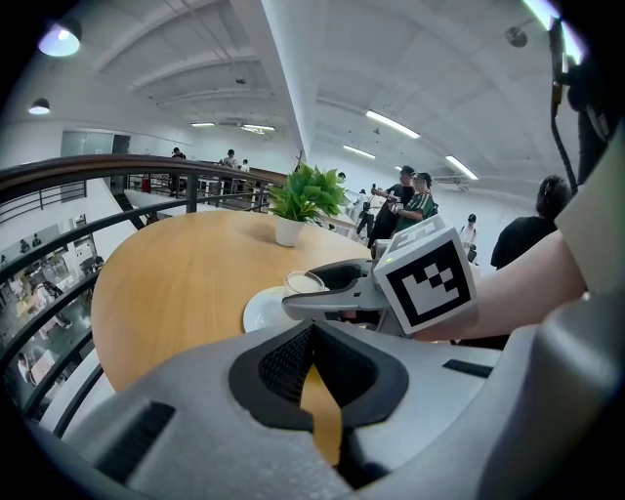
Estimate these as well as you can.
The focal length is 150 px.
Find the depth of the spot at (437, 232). Approximately 3.4in
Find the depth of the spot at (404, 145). Approximately 143.1in
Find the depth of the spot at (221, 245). Approximately 15.0in
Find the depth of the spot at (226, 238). Approximately 16.8in
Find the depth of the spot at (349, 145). Approximately 184.1in
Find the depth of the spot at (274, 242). Approximately 20.1in
